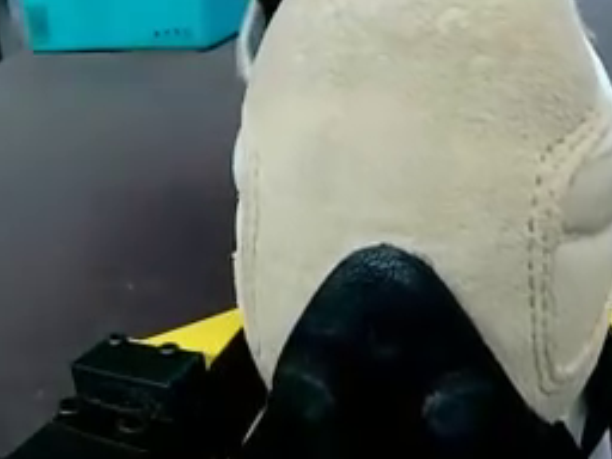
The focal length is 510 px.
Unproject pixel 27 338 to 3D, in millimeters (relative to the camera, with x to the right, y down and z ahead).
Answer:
(-107, 46, 169)

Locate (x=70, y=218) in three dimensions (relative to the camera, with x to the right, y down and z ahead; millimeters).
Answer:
(-119, 0, 236)

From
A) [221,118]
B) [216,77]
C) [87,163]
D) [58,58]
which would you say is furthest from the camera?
[58,58]

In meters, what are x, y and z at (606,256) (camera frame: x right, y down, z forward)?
(0.046, 0.006, 0.070)

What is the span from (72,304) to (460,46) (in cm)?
17.6

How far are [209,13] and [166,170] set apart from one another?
0.265 meters

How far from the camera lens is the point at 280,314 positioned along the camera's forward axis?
0.268 feet

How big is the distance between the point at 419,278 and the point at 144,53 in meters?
0.496

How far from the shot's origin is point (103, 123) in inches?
13.37

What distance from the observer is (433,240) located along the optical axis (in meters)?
0.068

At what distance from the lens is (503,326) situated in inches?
2.67

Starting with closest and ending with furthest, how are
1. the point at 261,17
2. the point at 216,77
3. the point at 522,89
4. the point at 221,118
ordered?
the point at 522,89
the point at 261,17
the point at 221,118
the point at 216,77

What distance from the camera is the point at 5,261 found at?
209 millimetres

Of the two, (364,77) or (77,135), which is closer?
(364,77)

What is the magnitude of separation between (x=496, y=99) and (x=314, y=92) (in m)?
0.026

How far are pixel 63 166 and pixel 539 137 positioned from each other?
290 mm

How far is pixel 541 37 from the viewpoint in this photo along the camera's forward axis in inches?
2.35

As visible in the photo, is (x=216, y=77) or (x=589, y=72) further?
(x=216, y=77)

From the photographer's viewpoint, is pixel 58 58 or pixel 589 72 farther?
pixel 58 58

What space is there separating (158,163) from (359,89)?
22.9 cm

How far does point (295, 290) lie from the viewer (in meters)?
0.079

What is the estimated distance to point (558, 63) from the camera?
0.060 metres

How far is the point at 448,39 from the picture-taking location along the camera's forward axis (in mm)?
62
